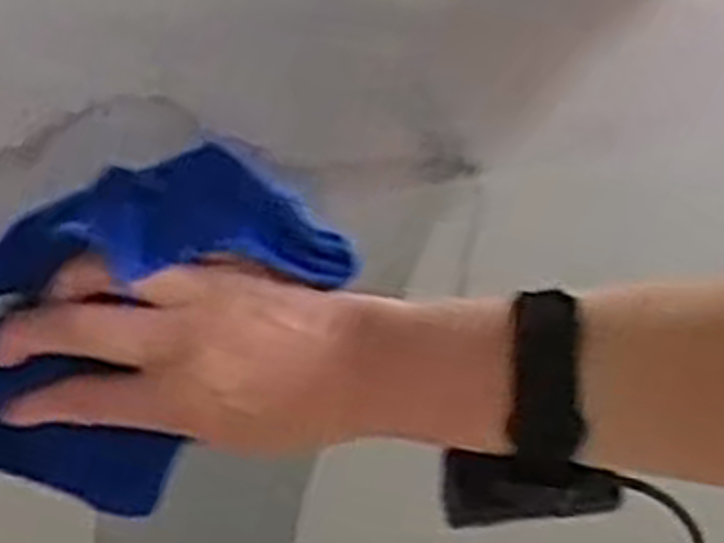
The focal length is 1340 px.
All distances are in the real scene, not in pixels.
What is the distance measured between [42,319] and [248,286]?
79 millimetres

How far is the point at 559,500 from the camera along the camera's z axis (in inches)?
21.64

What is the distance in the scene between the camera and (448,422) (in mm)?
535

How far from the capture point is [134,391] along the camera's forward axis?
1.639 ft

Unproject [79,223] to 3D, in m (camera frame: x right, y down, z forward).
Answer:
(-0.100, -0.017, 0.470)

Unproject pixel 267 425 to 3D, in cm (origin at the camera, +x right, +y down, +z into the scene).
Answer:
(-3.6, 6.0, 51.5)

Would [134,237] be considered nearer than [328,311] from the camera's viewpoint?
Yes

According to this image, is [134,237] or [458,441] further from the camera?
[458,441]

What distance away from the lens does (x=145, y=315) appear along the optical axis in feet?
1.608

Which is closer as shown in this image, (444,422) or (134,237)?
(134,237)

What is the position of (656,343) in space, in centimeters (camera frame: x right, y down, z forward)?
(11.1, 2.8, 52.0)

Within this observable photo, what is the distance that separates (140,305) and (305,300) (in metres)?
0.070

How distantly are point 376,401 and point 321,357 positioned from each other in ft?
0.093

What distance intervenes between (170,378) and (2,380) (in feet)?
0.229

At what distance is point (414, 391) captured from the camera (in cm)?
53.6

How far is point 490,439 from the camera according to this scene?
1.755 feet

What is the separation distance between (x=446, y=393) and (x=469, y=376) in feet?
0.037

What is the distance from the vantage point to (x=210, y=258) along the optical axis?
19.33 inches

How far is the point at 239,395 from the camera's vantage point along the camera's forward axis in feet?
1.656

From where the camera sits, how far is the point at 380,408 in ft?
1.748

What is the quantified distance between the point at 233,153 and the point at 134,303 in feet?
0.217
